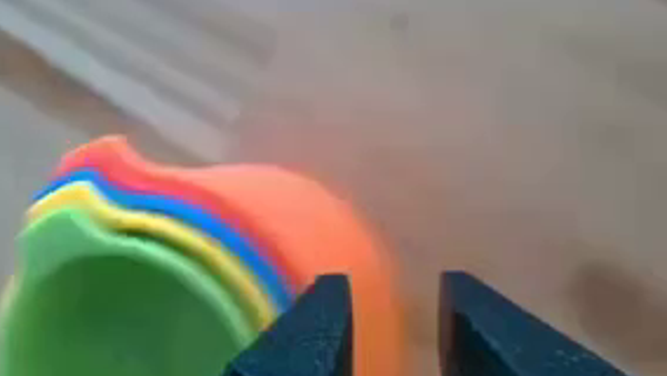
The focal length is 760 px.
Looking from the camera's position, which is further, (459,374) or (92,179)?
(92,179)

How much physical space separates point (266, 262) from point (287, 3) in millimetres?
81

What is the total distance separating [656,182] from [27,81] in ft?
0.590

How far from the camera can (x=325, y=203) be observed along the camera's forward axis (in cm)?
19.0

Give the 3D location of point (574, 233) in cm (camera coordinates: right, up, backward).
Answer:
(5.5, -1.0, -17.4)

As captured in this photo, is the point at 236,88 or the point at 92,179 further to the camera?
the point at 236,88

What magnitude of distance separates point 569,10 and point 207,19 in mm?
94

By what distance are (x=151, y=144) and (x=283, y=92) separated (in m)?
0.044

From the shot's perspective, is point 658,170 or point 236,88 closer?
point 658,170

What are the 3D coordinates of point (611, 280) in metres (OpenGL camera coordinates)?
(0.063, -0.021, -0.172)

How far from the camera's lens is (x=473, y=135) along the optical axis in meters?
0.180

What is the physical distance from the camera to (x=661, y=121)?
0.538 ft

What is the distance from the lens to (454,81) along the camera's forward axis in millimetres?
181

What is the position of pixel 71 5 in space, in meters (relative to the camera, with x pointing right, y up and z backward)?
(-0.077, 0.054, -0.221)

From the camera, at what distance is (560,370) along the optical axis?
7.5cm

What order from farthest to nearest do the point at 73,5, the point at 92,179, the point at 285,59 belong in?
1. the point at 73,5
2. the point at 285,59
3. the point at 92,179

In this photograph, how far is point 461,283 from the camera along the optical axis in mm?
101

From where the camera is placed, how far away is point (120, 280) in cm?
14.8

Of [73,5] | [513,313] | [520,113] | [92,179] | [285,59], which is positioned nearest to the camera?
[513,313]

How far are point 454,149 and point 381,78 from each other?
2.5 cm

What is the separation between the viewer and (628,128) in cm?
16.7

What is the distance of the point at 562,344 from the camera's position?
82 millimetres
